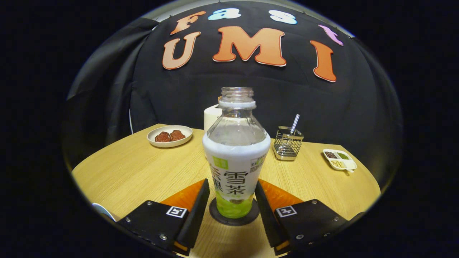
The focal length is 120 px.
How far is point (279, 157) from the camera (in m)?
0.308
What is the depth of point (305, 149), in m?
0.375
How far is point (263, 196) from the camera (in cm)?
9.8
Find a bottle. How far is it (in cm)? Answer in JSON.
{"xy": [236, 140], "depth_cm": 7.9}
